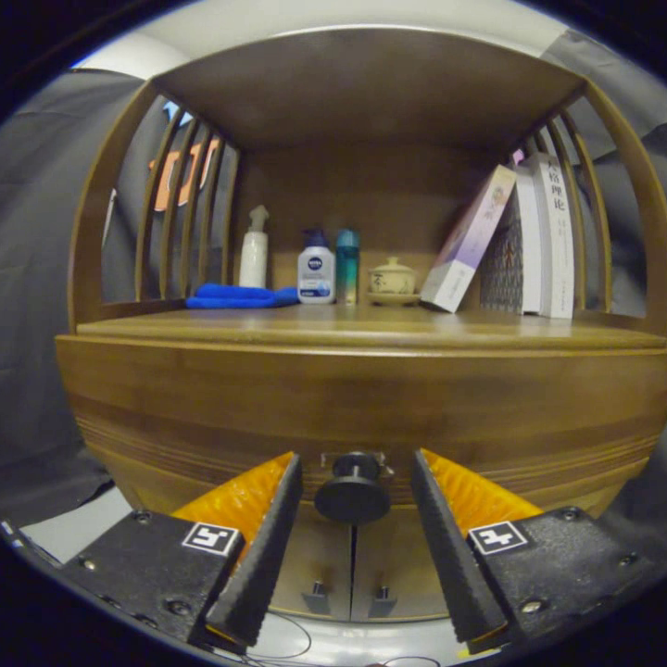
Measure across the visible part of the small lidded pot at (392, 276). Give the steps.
Real size ≈ 6.8 cm
Edge pixels: (369, 281), (415, 281)
Size in the image = 415 - 369 = 46 px
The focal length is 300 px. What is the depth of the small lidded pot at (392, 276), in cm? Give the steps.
Depth = focal length × real size / size in the image = 300 × 6.8 / 46 = 44.3 cm
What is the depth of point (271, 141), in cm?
42.5
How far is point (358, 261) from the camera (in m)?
0.484
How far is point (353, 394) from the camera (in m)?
0.160
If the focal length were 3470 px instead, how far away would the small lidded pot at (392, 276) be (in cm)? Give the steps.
Depth = focal length × real size / size in the image = 3470 × 6.8 / 46 = 513.0 cm
